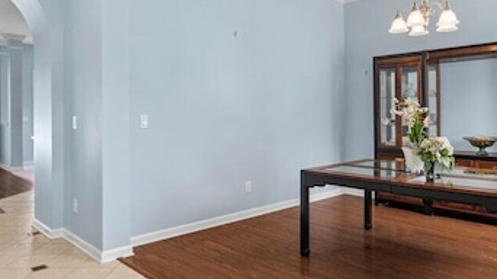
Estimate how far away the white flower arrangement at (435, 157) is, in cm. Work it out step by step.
Opposite edges: (417, 154), (454, 154)
Real span ≈ 27.2 cm
Span in pixels = 454 - 417 = 37 px
Focal length ≈ 400 px
Depth = focal length × real span / span in pixels = 400 × 27.2 / 37 = 294.1 cm
